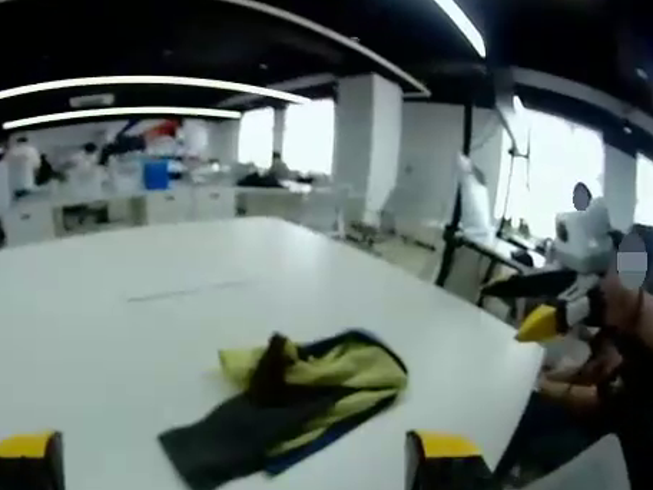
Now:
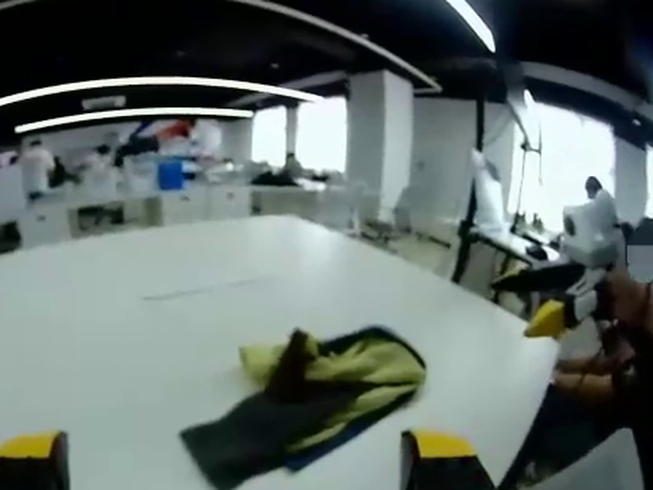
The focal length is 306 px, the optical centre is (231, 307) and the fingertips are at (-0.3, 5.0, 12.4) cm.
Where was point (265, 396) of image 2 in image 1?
[245, 399]
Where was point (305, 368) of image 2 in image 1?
[285, 372]
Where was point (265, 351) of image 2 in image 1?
[244, 354]
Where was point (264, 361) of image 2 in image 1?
[243, 365]
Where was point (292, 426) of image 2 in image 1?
[271, 429]
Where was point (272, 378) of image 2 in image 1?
[252, 382]
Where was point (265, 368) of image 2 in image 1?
[244, 372]
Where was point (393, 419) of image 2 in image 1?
[373, 423]
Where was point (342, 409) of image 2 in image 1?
[322, 413]
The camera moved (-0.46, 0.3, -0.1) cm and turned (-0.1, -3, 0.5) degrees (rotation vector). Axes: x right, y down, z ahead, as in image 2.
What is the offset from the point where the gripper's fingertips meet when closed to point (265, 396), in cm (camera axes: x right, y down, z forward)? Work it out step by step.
Same point in image 1: (245, 399)
Lens distortion: small
Without the rotation = (245, 399) rotated by (0.1, 3, -0.5) degrees = (262, 399)
Shift in x = 262 - 265 = -3 px, too small to triangulate
Depth ≈ 31.6 cm
Right of the camera ≈ 3.6 cm
Down from the camera ≈ 9.4 cm
From the fingertips = (right, down, depth) - fingertips = (3.6, 9.4, 31.6) - (-0.3, 5.0, 12.4) = (3.9, 4.4, 19.2) cm
Would closing now pinch that exact spot? no
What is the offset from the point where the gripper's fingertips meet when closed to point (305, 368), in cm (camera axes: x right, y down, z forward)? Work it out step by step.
Same point in image 1: (285, 372)
Lens distortion: small
Without the rotation = (285, 372) rotated by (0.1, 3, -0.5) degrees = (302, 372)
Shift in y = 372 - 368 = 4 px, too small to triangulate
Depth ≈ 32.4 cm
Right of the camera ≈ 8.1 cm
Down from the camera ≈ 6.7 cm
From the fingertips = (right, down, depth) - fingertips = (8.1, 6.7, 32.4) - (-0.3, 5.0, 12.4) = (8.4, 1.7, 20.0) cm
Would closing now pinch that exact spot? no
